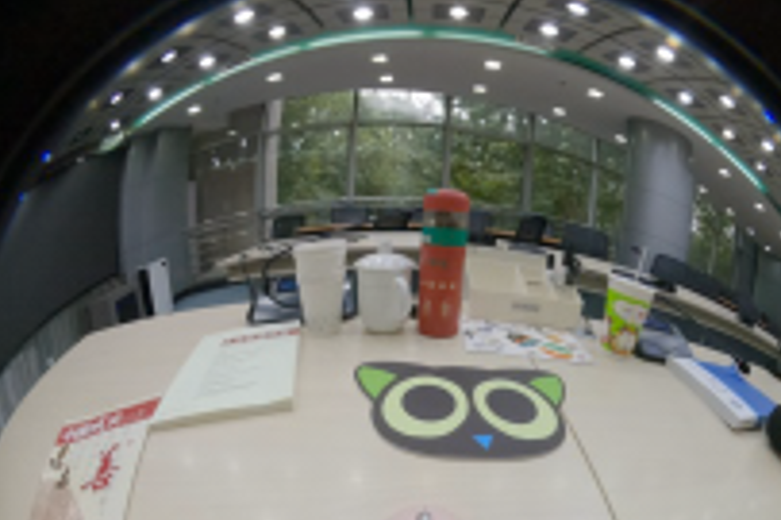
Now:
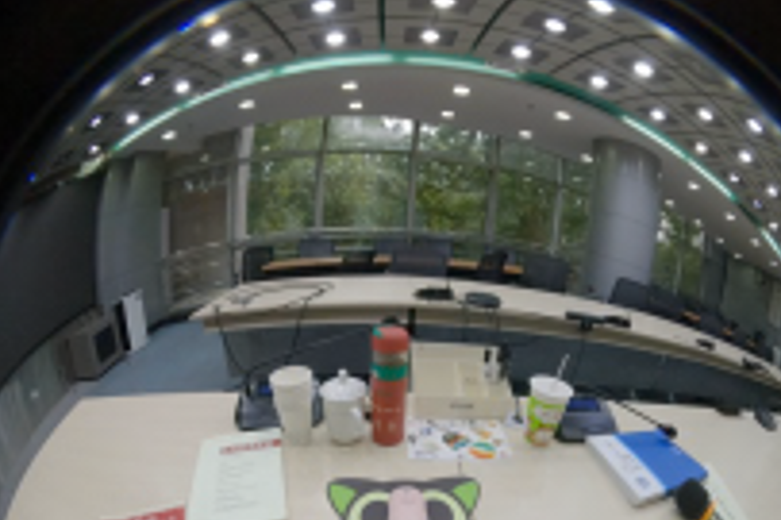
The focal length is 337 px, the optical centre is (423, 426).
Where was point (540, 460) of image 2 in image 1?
[623, 369]
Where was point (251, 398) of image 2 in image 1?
[270, 296]
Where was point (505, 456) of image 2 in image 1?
[584, 360]
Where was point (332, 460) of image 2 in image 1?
[365, 348]
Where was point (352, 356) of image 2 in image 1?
hidden
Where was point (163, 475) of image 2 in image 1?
[149, 373]
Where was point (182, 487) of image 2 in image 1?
[165, 381]
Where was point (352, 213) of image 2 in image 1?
[385, 184]
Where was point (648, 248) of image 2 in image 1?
[684, 229]
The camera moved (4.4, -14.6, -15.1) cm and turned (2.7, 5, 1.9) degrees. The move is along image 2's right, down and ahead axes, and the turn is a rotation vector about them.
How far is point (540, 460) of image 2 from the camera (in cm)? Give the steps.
Match in image 1: (623, 369)
Lens distortion: too large to triangulate
Depth by eye: about 65.0 cm
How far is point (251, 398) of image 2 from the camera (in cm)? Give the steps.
Match in image 1: (270, 296)
Lens distortion: too large to triangulate
Depth by eye: about 68.5 cm
